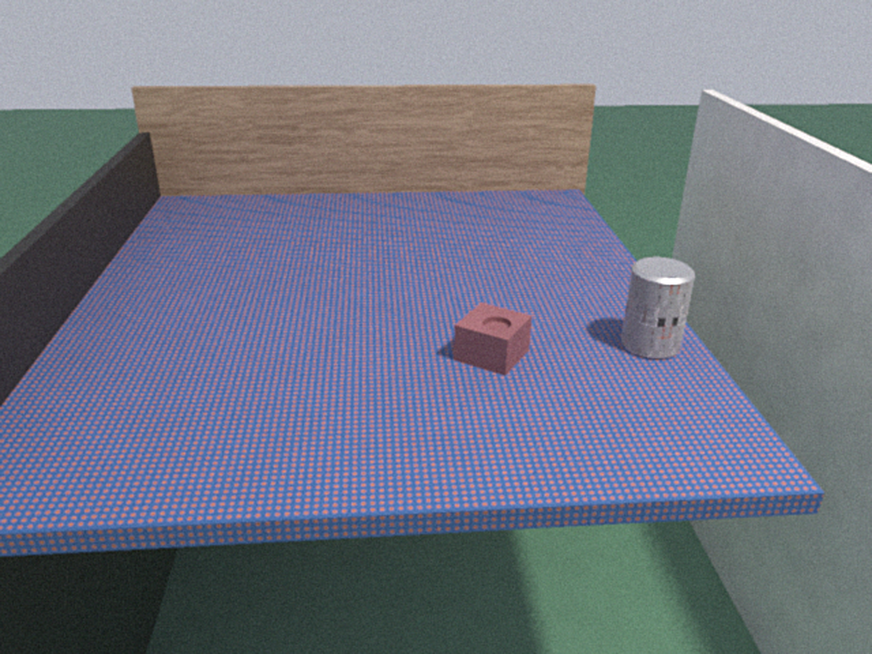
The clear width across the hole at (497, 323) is 0.035 meters.
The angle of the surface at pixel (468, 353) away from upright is 0°.
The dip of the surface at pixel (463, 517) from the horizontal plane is 88°.
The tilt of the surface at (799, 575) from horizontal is 90°.
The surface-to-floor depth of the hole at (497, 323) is 0.007 meters.
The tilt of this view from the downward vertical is 62°.
